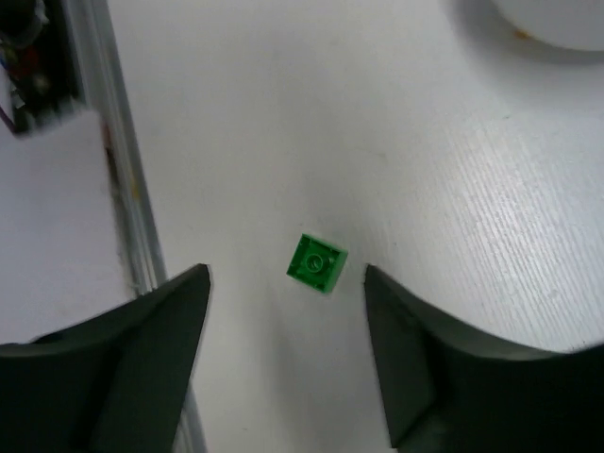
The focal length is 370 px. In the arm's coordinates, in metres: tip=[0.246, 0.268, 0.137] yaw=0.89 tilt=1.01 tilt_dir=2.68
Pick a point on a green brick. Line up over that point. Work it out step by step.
Green brick: at (317, 261)
Where the gripper would land: (351, 269)
Error right in the picture ≈ -0.021 m
Error up in the picture ≈ 0.005 m
Picture right, in the arm's axes = (cos(yaw), sin(yaw)) = (cos(0.89), sin(0.89)) = (0.629, 0.777)
Picture up, in the arm's axes = (-sin(yaw), cos(yaw)) = (-0.777, 0.629)
Move = error right × picture right + error up × picture up = -0.021 × (0.629, 0.777) + 0.005 × (-0.777, 0.629) = (-0.017, -0.013) m
Target = tip + move = (0.246, 0.268) + (-0.017, -0.013) = (0.229, 0.255) m
Distance to move = √((-0.017)² + (-0.013)²) = 0.021 m
Lined up already (within 0.02 m)? 0.021 ≥ 0.02, so no
